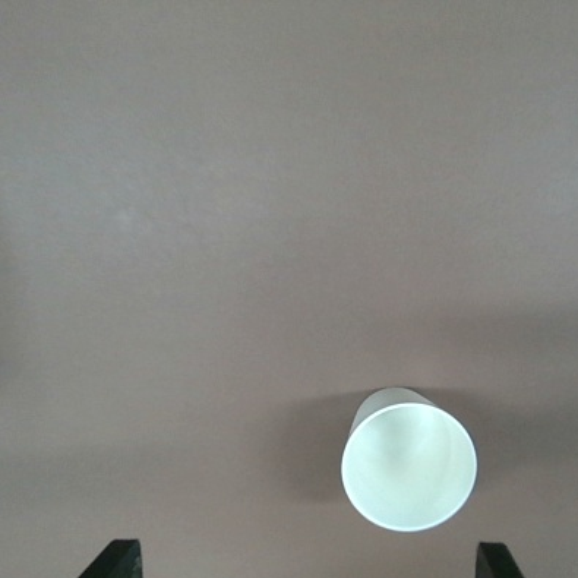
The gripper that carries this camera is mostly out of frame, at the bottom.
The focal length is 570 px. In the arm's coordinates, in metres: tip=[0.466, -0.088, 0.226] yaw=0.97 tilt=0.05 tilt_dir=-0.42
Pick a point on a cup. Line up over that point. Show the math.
Cup: at (408, 457)
Where the gripper would land: (326, 399)
Offset right in the image ≈ 0.058 m
Offset up in the image ≈ -0.044 m
Image right, in the arm's axes = (cos(yaw), sin(yaw)) = (cos(0.97), sin(0.97)) = (0.565, 0.825)
Image up, in the arm's axes = (-sin(yaw), cos(yaw)) = (-0.825, 0.565)
Move = offset right * image right + offset up * image up = 0.058 * (0.565, 0.825) + (-0.044) * (-0.825, 0.565) = (0.069, 0.023) m
Target = tip + move = (0.466, -0.088) + (0.069, 0.023) = (0.535, -0.065) m
Length of the move = sqrt(0.069^2 + 0.023^2) = 0.073 m
Lined up before the move (within 0.02 m)? 0.073 >= 0.02, so no
